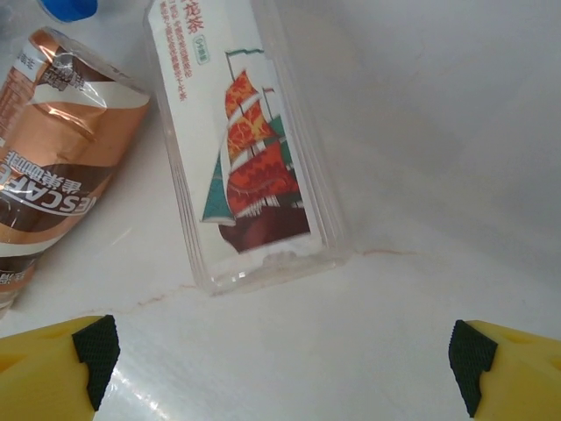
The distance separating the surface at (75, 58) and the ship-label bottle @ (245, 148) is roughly 9.7 centimeters.
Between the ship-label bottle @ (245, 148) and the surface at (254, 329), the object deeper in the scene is the surface at (254, 329).
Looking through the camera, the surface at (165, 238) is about 19.4 centimeters away.
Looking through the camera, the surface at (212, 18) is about 13.0 centimeters away.
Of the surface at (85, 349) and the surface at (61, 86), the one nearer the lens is the surface at (85, 349).
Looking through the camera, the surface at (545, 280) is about 14.8 centimeters away.
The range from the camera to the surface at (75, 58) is 15.1 centimeters.
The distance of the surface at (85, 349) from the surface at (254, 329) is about 10.4 centimeters.
